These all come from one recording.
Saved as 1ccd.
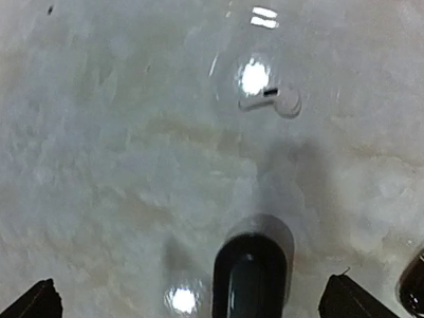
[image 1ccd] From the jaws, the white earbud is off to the right as seen in the photo.
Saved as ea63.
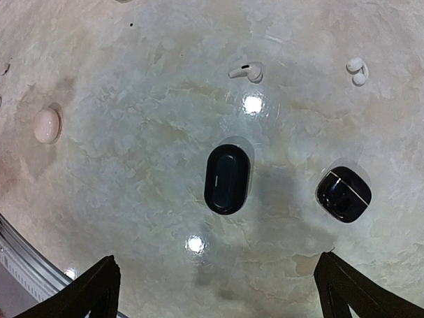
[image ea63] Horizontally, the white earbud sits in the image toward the right.
